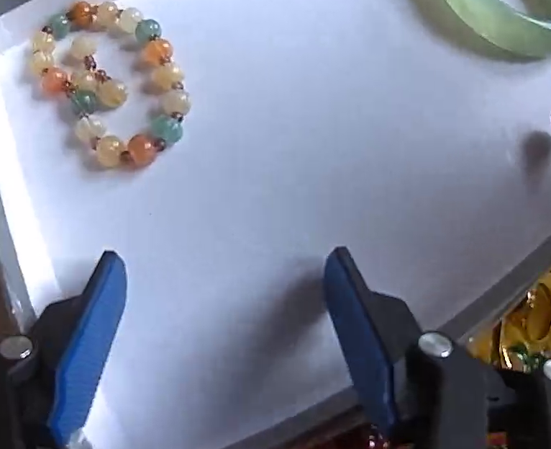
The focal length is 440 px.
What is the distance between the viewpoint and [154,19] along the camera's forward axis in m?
0.15

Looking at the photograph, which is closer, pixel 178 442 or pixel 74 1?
pixel 178 442

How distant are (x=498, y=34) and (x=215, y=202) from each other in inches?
5.21

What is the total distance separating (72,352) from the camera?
7.8cm

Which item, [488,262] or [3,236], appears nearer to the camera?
[3,236]

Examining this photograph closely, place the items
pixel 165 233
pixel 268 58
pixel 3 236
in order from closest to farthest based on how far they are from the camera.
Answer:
pixel 3 236
pixel 165 233
pixel 268 58

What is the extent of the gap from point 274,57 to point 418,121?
0.06 metres

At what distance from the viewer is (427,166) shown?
13.9cm

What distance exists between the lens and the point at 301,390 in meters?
0.12

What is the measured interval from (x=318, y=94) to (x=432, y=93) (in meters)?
0.04

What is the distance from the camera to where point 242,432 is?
0.11m

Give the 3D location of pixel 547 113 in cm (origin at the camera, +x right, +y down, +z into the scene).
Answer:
(11.0, -3.9, 14.9)

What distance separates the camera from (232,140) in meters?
0.14

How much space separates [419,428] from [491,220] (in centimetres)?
8.6

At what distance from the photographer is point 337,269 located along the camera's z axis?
11.4cm

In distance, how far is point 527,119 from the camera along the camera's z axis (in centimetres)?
14.7

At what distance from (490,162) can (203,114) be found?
0.328 ft

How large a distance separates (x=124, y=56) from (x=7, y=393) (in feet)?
0.40

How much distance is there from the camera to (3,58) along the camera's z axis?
0.464ft

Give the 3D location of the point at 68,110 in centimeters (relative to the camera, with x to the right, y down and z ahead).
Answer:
(-7.0, -3.7, 13.5)

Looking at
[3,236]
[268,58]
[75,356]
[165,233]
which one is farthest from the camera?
[268,58]

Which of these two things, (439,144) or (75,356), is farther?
(439,144)

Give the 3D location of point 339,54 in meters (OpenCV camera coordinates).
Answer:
(0.024, -0.060, 0.150)
